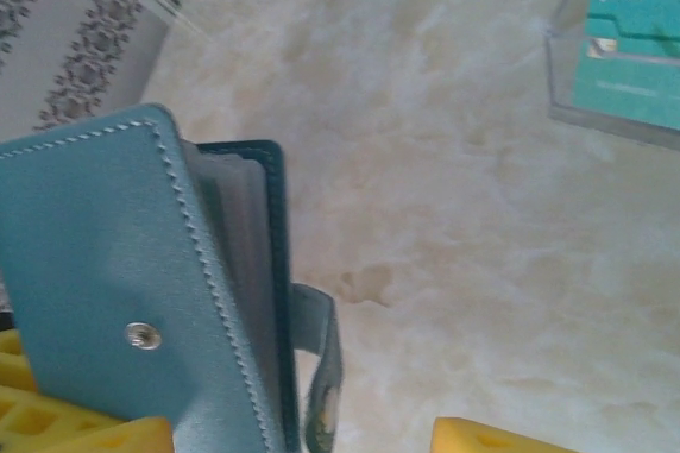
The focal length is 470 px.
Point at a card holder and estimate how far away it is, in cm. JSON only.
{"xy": [134, 288], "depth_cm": 11.2}
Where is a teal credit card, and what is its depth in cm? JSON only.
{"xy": [630, 24], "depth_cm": 19.8}
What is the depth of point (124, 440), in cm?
7.9
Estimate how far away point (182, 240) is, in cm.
10.3
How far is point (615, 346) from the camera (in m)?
0.197
